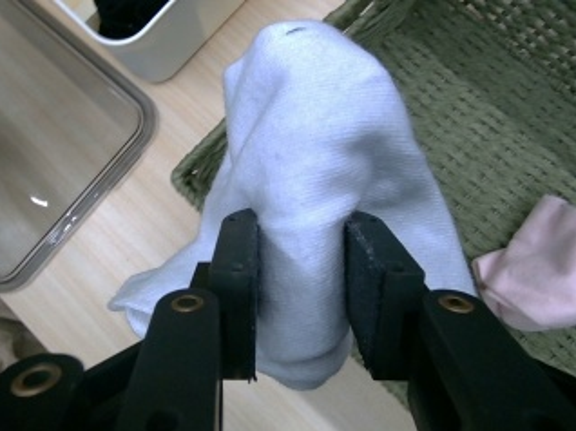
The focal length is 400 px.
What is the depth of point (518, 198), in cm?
30.1
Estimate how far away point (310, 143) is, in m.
0.09
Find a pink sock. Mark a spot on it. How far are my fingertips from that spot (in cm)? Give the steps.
Where the fingertips would meet: at (296, 239), depth ≈ 11.2 cm
Pink sock: at (551, 263), depth ≈ 25.4 cm
Forward = object depth − fingertip depth = 25.4 − 11.2 = 14.2 cm
Right of the fingertips ≈ 17.7 cm
Down from the fingertips ≈ 2.4 cm
Total distance = √(forward² + right² + down²) = √(14.2² + 17.7² + 2.4²) = 22.8 cm
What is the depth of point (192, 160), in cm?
19.8
